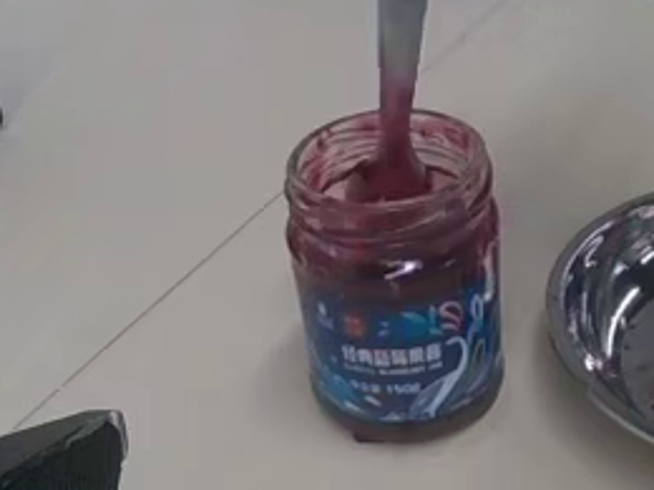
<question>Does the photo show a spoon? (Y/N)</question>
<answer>Y</answer>
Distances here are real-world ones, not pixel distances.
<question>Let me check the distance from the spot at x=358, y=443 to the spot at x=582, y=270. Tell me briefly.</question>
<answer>Approximately 0.087 m.</answer>
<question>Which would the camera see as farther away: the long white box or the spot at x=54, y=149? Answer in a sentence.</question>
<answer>I can't tell, because I don't see any long white box.</answer>
